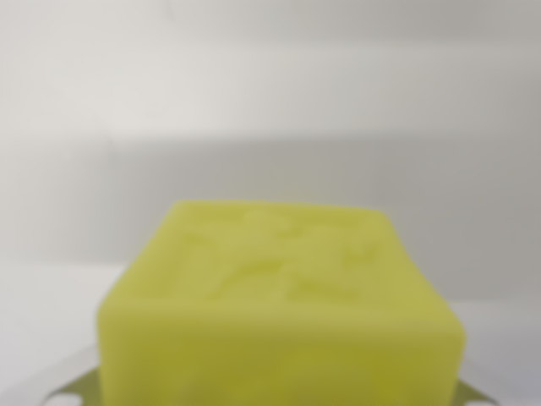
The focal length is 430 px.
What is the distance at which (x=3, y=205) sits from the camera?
0.143 meters

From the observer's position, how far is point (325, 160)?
13.7cm

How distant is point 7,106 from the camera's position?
5.23 inches

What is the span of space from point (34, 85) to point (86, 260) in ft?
0.193

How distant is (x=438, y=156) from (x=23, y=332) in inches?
6.26

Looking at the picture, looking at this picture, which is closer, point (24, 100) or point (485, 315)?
point (24, 100)

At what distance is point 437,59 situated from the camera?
0.419 feet

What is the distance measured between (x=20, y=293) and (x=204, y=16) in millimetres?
114

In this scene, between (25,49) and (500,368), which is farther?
(500,368)

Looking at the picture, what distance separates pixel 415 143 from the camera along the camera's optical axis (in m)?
0.136

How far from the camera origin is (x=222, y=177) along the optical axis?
0.139 meters

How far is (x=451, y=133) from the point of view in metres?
0.134

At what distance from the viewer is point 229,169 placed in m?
0.138

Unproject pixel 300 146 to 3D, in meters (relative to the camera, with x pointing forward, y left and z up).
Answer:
(0.136, -0.007, 0.018)

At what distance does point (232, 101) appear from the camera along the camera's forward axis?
0.432ft

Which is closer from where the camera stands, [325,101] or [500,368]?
[325,101]

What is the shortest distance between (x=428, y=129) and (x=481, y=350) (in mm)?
86

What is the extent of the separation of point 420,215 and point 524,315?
0.056 metres

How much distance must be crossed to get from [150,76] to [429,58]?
8.3cm

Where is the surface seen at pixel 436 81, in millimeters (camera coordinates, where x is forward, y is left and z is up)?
(130, -48, 37)

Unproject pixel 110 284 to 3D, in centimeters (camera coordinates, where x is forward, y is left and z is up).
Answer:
(15.2, 5.9, -2.8)
